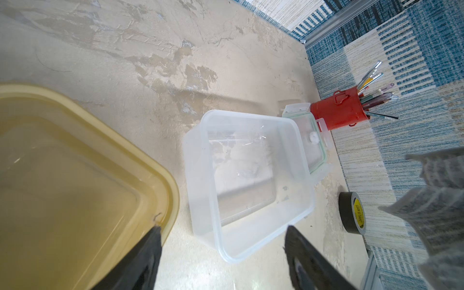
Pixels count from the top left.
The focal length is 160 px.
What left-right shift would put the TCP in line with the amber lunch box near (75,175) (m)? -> 0.128 m to the left
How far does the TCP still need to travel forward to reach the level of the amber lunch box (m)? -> 0.049 m
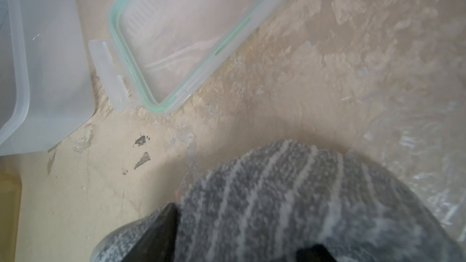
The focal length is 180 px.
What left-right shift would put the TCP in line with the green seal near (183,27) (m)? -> 0.044 m to the left
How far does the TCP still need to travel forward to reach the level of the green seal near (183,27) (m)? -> 0.118 m
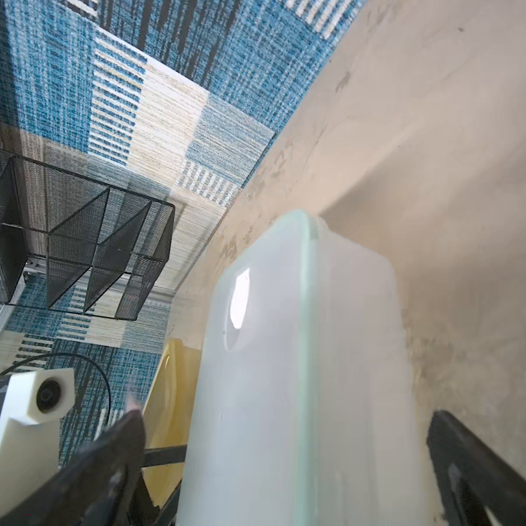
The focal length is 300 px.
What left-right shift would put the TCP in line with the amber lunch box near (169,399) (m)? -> 0.122 m to the left
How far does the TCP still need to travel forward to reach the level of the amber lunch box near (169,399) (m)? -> 0.145 m
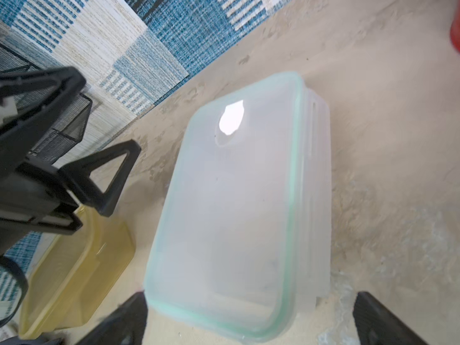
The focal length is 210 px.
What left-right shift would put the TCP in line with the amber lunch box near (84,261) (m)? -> 0.221 m to the left
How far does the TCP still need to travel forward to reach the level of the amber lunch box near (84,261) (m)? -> 0.143 m
